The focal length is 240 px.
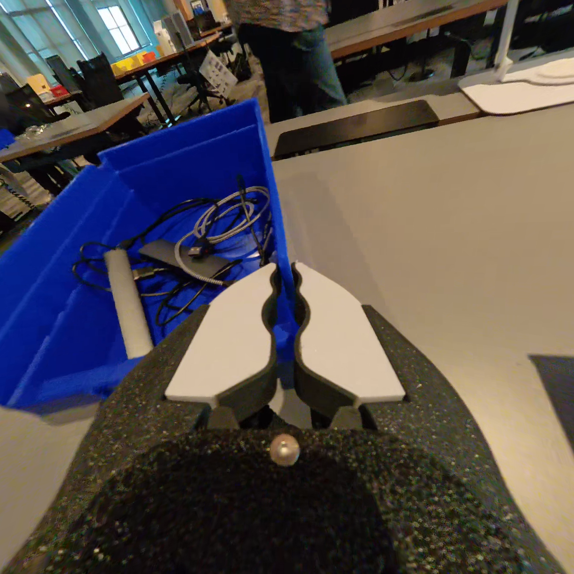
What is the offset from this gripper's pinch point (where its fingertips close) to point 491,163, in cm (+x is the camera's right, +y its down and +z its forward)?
(22.5, -12.6, 12.1)

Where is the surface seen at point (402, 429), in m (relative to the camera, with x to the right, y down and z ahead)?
(0.028, 0.034, 0.058)

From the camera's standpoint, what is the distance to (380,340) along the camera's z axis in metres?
0.082

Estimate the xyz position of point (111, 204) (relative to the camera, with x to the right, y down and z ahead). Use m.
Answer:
(-0.214, -0.100, 0.293)

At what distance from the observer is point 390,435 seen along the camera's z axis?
0.056 meters

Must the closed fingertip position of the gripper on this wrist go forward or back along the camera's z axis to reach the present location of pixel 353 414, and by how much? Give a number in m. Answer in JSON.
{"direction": "back", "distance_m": 0.084}

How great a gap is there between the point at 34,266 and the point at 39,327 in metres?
0.054

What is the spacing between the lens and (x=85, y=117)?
1943 millimetres

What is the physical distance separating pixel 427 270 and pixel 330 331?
16.0 centimetres

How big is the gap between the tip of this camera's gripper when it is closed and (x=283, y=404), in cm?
9.4

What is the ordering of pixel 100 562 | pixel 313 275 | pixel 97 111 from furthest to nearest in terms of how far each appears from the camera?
pixel 97 111 > pixel 313 275 > pixel 100 562

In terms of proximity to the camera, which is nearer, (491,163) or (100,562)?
(100,562)

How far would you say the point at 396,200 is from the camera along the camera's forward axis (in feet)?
0.877

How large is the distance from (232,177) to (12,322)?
27.1cm

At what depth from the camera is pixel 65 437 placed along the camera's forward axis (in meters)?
0.191

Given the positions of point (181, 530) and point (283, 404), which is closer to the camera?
point (181, 530)

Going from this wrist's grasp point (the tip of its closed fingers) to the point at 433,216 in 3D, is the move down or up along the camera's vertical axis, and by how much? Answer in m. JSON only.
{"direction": "up", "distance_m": 0.060}

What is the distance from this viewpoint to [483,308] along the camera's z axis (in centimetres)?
17.4

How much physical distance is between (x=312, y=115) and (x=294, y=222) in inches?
13.37

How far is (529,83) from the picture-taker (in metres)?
0.342

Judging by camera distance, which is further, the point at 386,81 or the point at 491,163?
the point at 386,81

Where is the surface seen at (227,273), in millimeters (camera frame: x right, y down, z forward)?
(-62, -14, 252)

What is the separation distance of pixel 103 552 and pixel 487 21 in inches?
84.16

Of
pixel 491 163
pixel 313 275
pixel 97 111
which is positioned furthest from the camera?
pixel 97 111

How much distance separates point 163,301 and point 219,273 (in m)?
0.063

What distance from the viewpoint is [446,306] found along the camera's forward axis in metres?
0.181

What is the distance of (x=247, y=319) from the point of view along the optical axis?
8.9cm
